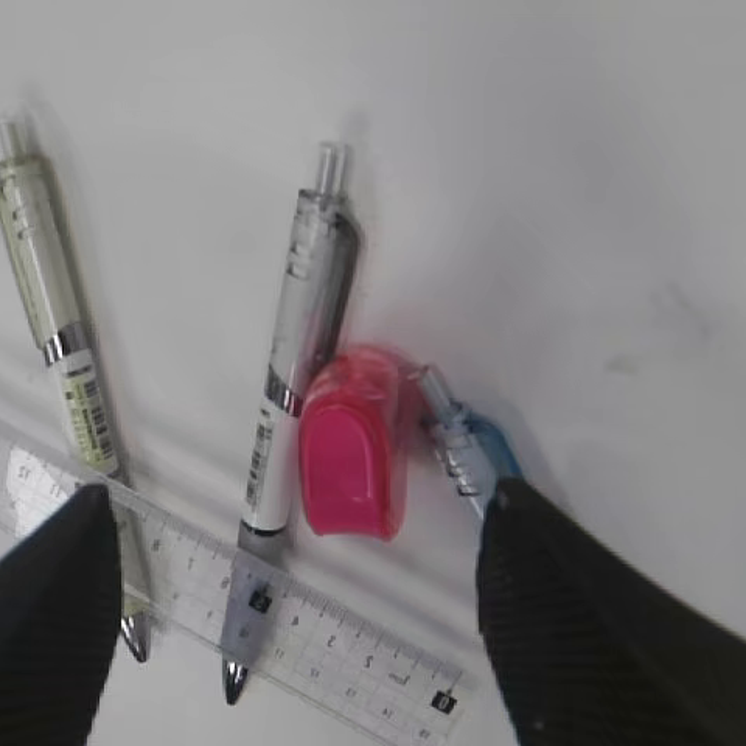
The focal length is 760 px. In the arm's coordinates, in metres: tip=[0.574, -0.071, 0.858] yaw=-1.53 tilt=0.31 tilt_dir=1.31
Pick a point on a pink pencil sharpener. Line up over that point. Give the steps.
Pink pencil sharpener: pixel (355, 445)
Spot straight below the gripper: (339, 420)
Error right in the picture ~ 0.004 m
Error up in the picture ~ -0.005 m
Picture right, in the arm's axes = (cos(yaw), sin(yaw)) = (cos(-1.53), sin(-1.53)) = (0.041, -0.999)
Picture up, in the arm's axes = (-sin(yaw), cos(yaw)) = (0.999, 0.041)
Move = error right * picture right + error up * picture up = 0.004 * (0.041, -0.999) + (-0.005) * (0.999, 0.041) = (-0.005, -0.004) m
Goal = tip + move = (0.574, -0.071) + (-0.005, -0.004) = (0.569, -0.075) m
Length of the move = sqrt((-0.005)**2 + (-0.004)**2) = 0.006 m
Lined up before the move (within 0.02 m)? 0.006 < 0.02, so yes
